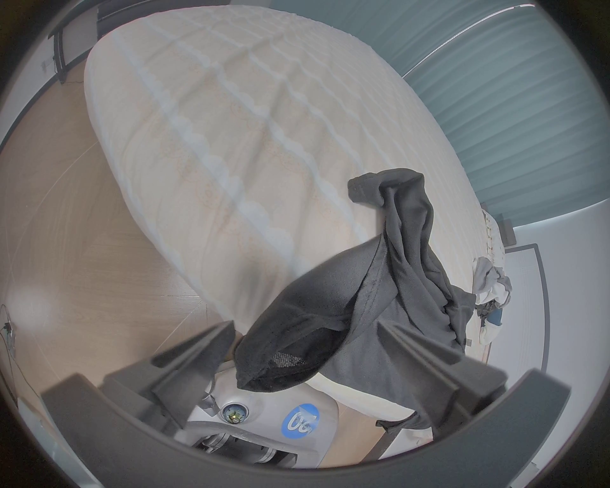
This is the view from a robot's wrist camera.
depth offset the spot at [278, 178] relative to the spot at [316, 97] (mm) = -49
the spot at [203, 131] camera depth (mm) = 113
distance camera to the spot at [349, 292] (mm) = 136
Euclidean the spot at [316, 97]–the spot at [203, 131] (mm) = 169
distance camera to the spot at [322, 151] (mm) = 167
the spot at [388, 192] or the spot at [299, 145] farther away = spot at [388, 192]
